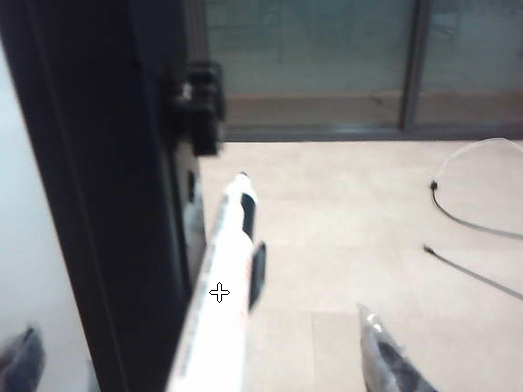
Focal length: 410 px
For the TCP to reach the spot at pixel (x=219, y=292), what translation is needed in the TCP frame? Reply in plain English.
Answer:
0 centimetres right, 0 centimetres up and 1 centimetre forward from the fingertips.
